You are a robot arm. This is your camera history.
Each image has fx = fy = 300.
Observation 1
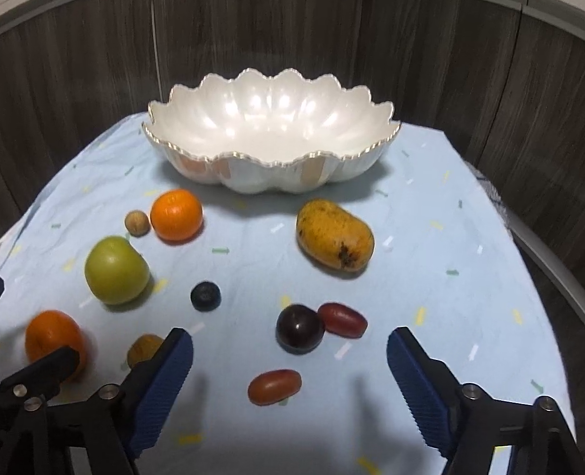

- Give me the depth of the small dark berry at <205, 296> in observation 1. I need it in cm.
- 19 cm
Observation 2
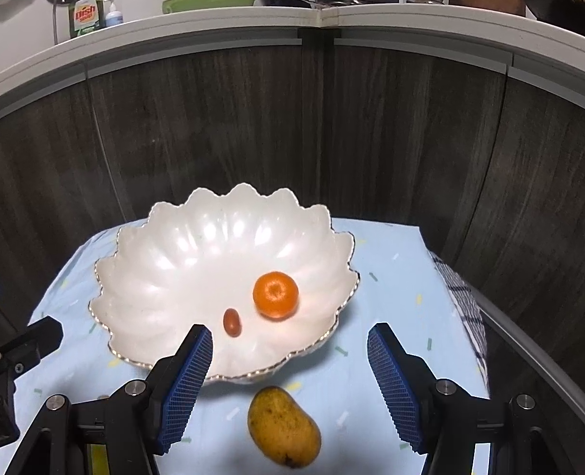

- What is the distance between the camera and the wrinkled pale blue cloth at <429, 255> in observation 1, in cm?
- 23 cm
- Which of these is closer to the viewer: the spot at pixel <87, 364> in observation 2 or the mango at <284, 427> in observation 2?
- the mango at <284, 427> in observation 2
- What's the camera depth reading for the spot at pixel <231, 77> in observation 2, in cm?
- 46 cm
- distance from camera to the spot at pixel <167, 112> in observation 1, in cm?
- 31 cm
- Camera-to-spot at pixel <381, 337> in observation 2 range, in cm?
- 10 cm
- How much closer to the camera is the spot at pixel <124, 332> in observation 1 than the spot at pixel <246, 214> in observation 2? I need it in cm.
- 23 cm
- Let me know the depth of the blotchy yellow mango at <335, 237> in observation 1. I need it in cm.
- 20 cm
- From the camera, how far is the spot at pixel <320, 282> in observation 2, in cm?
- 32 cm
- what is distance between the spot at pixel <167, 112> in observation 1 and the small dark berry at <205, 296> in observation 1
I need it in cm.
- 24 cm
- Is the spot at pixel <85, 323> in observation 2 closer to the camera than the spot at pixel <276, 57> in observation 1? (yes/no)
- yes
